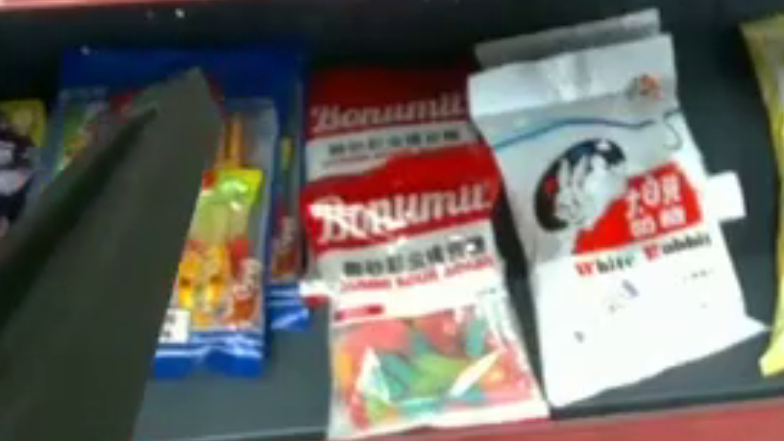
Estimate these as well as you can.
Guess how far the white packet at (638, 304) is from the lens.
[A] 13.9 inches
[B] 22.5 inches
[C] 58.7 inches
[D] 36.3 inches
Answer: [B] 22.5 inches
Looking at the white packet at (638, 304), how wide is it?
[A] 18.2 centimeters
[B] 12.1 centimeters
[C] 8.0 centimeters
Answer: [B] 12.1 centimeters
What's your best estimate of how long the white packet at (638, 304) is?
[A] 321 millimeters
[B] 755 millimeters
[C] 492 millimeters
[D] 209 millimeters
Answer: [D] 209 millimeters
